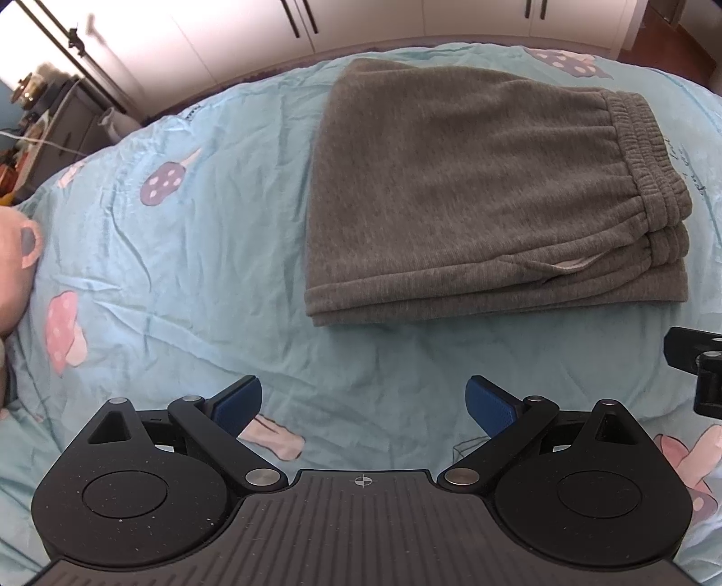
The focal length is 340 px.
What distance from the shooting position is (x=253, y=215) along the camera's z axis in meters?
0.330

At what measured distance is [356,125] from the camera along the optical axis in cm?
27.4

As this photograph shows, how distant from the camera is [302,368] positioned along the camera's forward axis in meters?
0.279

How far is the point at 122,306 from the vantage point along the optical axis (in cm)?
35.0

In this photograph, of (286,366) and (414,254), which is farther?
(286,366)

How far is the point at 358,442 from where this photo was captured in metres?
0.257

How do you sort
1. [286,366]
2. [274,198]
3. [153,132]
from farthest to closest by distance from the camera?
1. [153,132]
2. [274,198]
3. [286,366]

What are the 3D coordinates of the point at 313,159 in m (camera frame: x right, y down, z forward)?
(-0.044, -0.123, 0.283)

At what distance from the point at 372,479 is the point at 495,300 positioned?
0.616 ft

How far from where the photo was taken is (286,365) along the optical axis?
0.282m

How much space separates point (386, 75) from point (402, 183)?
0.114m

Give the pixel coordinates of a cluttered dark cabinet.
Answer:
(58, 121)

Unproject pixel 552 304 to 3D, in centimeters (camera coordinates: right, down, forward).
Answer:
(14.7, 0.6, 23.1)

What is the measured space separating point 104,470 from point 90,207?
1.854 ft

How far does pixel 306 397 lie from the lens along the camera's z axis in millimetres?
270

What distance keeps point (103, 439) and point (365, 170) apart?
0.268 metres

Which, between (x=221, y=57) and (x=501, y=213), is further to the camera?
(x=221, y=57)

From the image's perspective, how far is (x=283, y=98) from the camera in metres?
0.380
